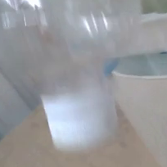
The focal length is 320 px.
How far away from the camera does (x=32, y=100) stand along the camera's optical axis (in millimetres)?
829

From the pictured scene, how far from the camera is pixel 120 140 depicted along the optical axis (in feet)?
1.855

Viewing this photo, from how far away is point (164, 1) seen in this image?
1.481ft

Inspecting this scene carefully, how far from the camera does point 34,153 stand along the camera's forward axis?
645mm

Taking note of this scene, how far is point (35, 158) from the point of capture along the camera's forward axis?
63.4cm

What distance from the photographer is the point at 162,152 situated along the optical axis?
37.4 cm

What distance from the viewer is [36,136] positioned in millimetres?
685

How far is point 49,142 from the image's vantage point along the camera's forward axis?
65.0 cm

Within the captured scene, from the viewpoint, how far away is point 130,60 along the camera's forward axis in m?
0.260

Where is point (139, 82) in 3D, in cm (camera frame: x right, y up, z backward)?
(4.8, 0.1, -27.3)
